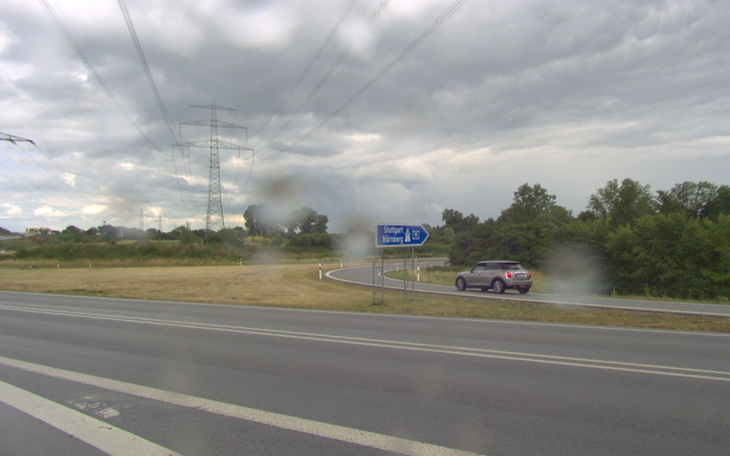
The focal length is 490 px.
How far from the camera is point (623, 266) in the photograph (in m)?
36.9

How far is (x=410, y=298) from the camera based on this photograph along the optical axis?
18299 millimetres

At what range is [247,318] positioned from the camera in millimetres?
12264

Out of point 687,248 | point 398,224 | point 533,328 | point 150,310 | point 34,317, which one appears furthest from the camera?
point 687,248

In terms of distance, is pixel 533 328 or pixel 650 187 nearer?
pixel 533 328

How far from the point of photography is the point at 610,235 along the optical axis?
40038 mm

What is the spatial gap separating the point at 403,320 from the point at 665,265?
27770mm

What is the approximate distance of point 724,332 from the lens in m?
9.18

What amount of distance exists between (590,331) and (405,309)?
5885 millimetres

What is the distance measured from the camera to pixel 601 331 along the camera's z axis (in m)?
9.32

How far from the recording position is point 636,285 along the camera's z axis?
34.4m

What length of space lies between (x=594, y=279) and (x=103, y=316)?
116ft

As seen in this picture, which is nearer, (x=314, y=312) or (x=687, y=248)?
(x=314, y=312)

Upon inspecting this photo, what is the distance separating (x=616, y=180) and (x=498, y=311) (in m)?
65.8

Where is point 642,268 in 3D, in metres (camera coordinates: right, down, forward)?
(19.22, 2.71, 32.78)

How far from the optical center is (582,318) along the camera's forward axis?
39.1 feet

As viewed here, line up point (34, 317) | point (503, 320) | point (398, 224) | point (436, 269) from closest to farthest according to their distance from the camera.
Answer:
point (503, 320)
point (34, 317)
point (398, 224)
point (436, 269)

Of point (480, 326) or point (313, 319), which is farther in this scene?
point (313, 319)

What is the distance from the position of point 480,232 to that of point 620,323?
6074cm

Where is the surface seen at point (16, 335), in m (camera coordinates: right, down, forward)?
(-6.50, 1.96, 9.58)

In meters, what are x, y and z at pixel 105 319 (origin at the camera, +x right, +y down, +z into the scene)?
(-6.42, 2.21, 12.57)

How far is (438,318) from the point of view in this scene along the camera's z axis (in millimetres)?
11974

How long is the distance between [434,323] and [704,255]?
29961mm
